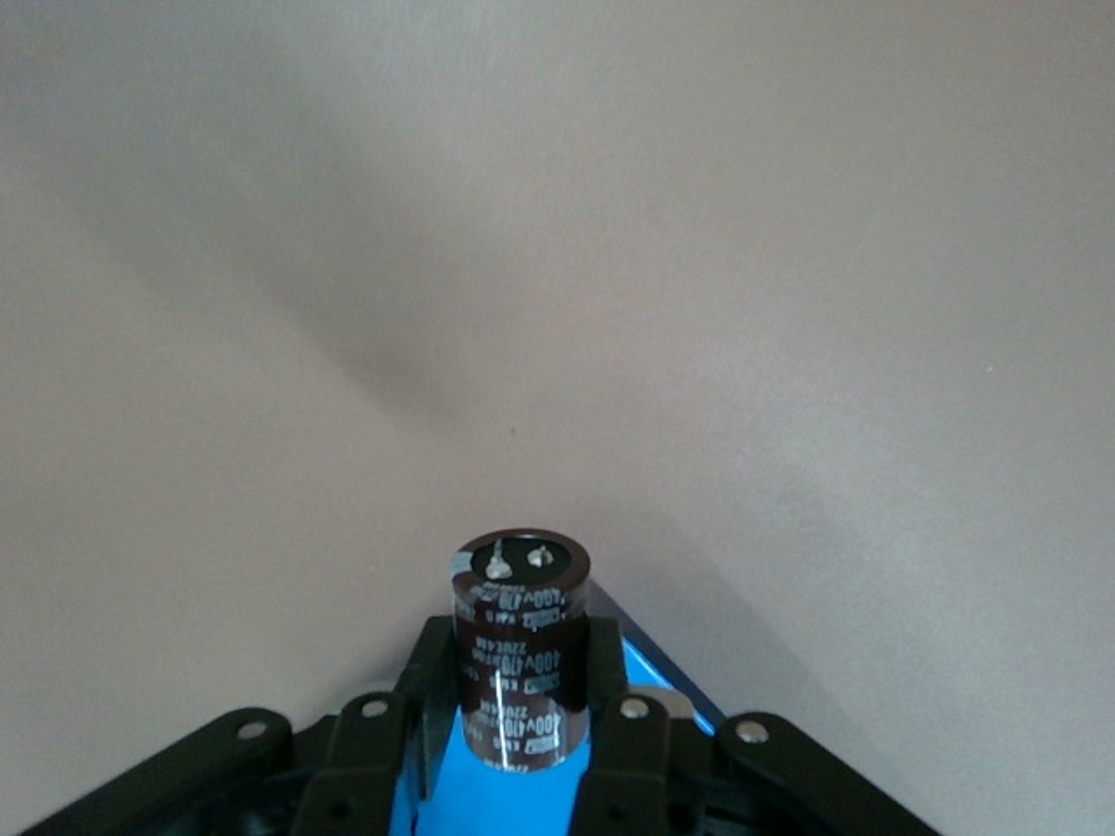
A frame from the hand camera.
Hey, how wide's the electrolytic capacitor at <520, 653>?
27 mm
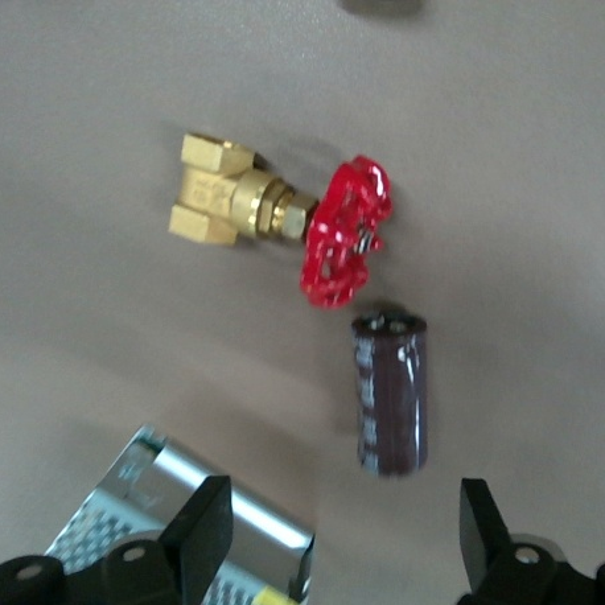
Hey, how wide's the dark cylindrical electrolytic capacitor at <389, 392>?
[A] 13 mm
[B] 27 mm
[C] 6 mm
[B]
